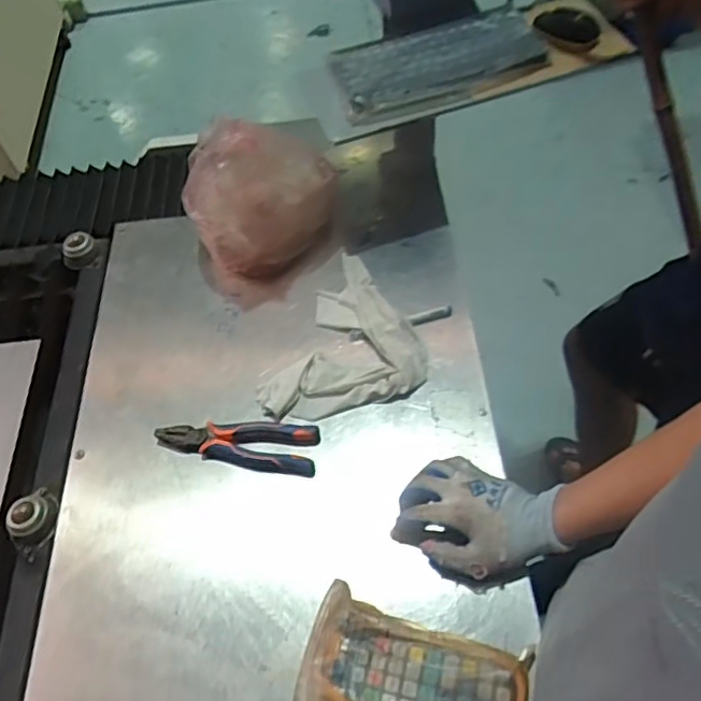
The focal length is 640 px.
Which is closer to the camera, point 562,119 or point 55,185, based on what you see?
point 55,185

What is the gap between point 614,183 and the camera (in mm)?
2079

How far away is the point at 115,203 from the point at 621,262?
172.1cm

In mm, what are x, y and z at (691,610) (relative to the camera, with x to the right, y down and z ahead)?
(165, 126, 311)

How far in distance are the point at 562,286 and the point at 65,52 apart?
2.04 meters

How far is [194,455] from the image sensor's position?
757mm

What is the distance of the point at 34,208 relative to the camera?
3.352 ft

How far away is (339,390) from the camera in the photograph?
78.4cm

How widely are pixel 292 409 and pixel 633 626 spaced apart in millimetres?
490

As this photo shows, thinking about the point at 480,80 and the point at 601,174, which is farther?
the point at 601,174

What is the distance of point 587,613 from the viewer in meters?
0.45

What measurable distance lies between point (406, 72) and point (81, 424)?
627 millimetres

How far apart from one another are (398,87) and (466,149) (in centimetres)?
106.8

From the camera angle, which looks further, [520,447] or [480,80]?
[520,447]

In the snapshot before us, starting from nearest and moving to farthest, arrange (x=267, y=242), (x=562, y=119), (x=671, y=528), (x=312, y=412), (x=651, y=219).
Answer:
(x=671, y=528), (x=312, y=412), (x=267, y=242), (x=562, y=119), (x=651, y=219)

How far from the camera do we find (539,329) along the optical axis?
1946mm

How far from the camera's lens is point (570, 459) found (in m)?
1.55

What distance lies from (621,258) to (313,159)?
4.932 feet

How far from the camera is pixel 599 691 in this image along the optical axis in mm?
408

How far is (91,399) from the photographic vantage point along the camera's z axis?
31.94 inches

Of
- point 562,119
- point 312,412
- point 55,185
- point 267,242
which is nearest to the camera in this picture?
point 312,412

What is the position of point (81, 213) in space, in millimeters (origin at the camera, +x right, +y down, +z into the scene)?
(-422, -215, 1007)

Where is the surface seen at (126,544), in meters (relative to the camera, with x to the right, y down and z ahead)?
(-0.254, 0.220, 0.727)
